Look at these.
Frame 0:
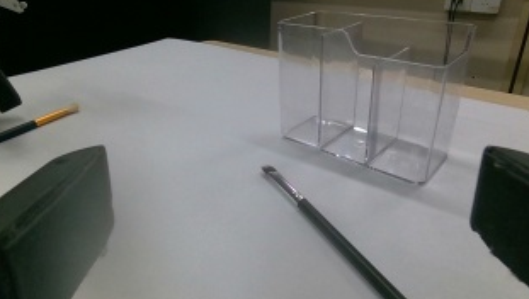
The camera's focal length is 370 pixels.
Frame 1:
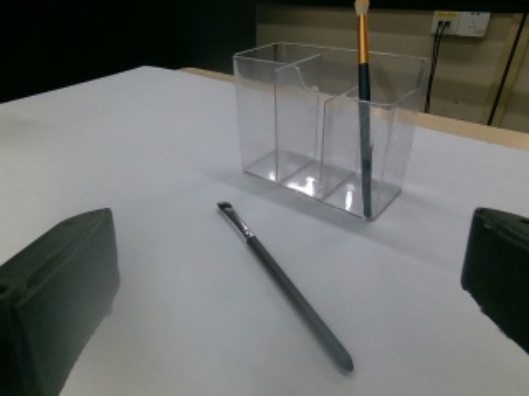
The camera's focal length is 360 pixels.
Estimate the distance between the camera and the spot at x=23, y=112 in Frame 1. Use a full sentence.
Seen from the camera, the spot at x=23, y=112 in Frame 1 lies at a depth of 0.487 metres.

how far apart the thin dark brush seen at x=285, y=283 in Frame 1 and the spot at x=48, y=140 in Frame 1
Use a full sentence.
As the crow flies, the thin dark brush seen at x=285, y=283 in Frame 1 to the spot at x=48, y=140 in Frame 1 is 0.346 metres.

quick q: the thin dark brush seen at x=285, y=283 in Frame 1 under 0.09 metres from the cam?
No

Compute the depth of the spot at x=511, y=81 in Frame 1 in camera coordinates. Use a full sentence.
The camera's distance to the spot at x=511, y=81 in Frame 1 comes out to 1.251 metres.

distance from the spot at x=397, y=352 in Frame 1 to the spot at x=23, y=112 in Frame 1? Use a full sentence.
The distance separating the spot at x=397, y=352 in Frame 1 and the spot at x=23, y=112 in Frame 1 is roughly 0.542 metres.

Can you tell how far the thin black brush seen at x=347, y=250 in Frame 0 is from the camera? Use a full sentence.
The thin black brush seen at x=347, y=250 in Frame 0 sits 0.202 metres from the camera.

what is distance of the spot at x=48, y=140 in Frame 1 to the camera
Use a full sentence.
Looking through the camera, the spot at x=48, y=140 in Frame 1 is about 0.403 metres away.

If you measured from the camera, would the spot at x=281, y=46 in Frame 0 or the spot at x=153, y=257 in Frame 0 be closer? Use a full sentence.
Of the two, the spot at x=281, y=46 in Frame 0 and the spot at x=153, y=257 in Frame 0, the one nearest the camera is the spot at x=153, y=257 in Frame 0.

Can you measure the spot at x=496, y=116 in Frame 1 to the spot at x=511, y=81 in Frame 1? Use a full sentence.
The spot at x=496, y=116 in Frame 1 and the spot at x=511, y=81 in Frame 1 sit about 0.127 metres from each other.

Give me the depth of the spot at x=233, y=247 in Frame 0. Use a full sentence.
From where the picture was taken, the spot at x=233, y=247 in Frame 0 is about 0.215 metres away.

